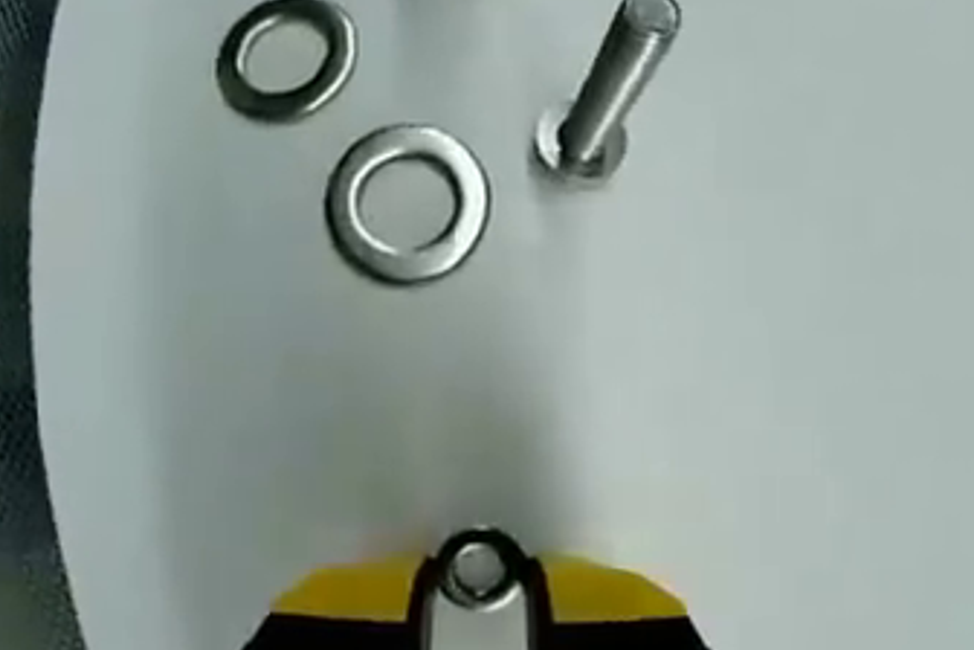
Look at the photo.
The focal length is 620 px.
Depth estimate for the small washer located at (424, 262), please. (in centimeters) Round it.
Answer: 14 centimeters
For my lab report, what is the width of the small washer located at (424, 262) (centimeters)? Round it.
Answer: 4 centimeters
